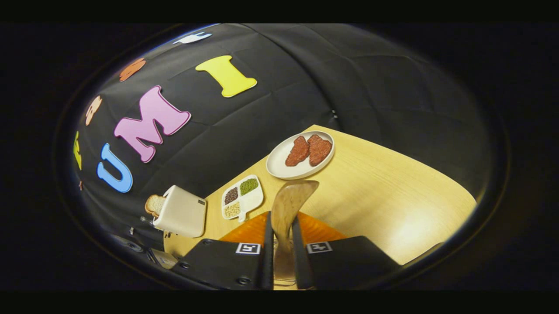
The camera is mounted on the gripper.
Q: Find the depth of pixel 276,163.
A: ~39.9cm.
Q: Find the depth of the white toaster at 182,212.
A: ~28.8cm.
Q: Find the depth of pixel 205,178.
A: ~52.3cm.
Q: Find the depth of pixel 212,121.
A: ~42.2cm.
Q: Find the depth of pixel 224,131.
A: ~46.0cm.
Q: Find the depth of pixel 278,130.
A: ~55.4cm.
